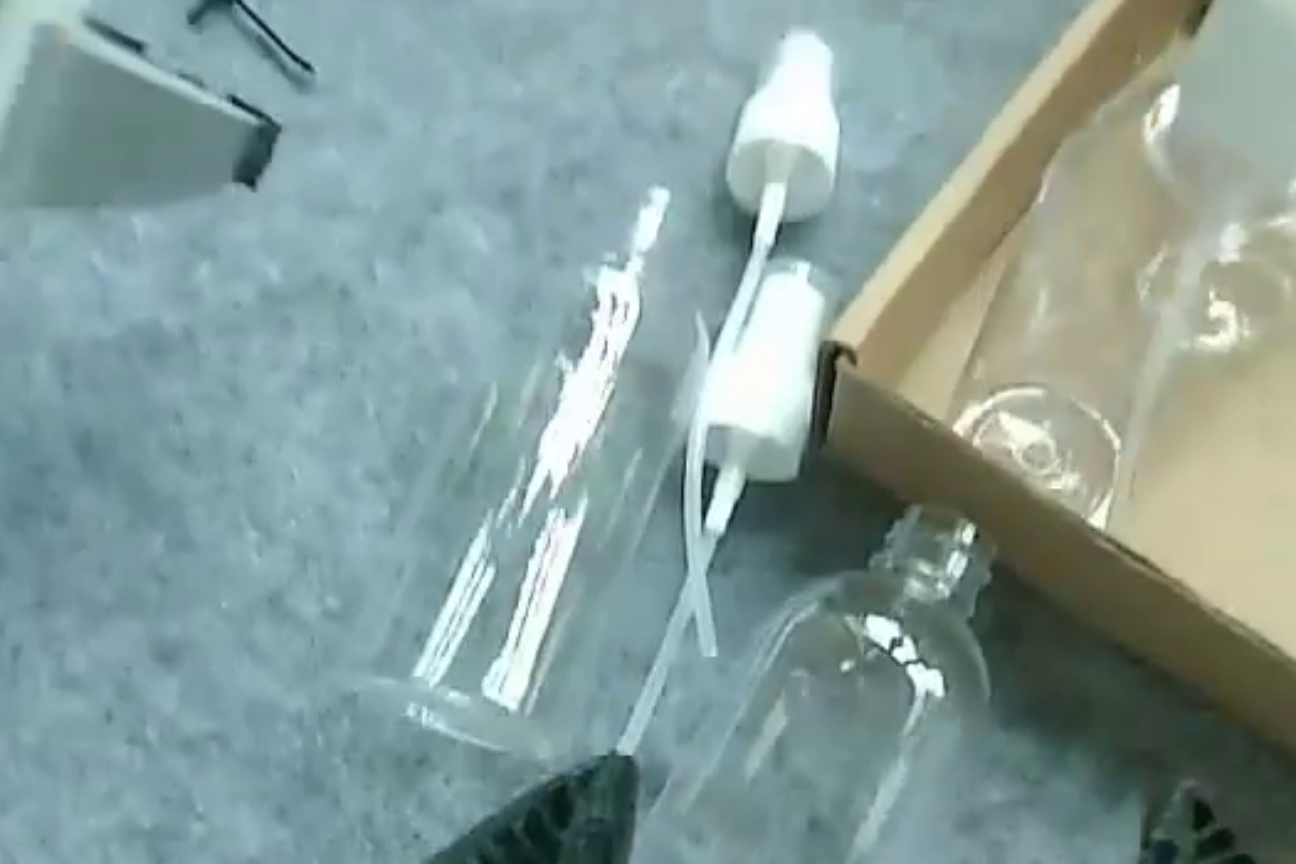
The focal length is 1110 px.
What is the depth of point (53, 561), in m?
0.22
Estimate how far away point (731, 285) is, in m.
0.24
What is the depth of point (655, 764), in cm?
20.3
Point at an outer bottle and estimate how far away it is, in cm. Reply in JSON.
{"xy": [522, 527], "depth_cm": 21.8}
